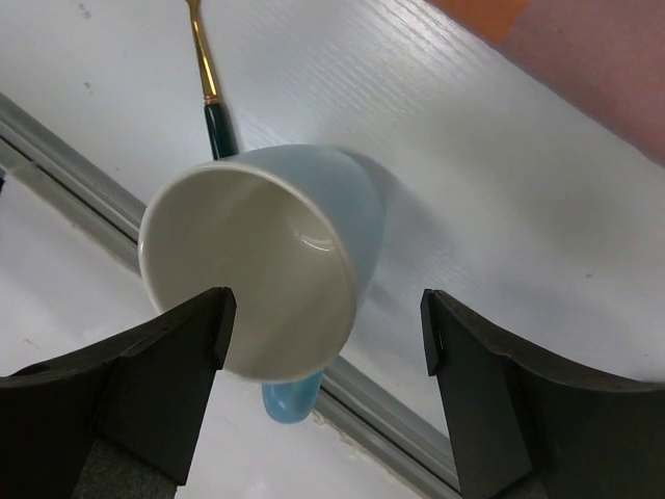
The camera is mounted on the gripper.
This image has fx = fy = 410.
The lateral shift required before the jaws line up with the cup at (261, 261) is 3.4 cm to the left.
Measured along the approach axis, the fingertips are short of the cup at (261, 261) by 4.3 cm.
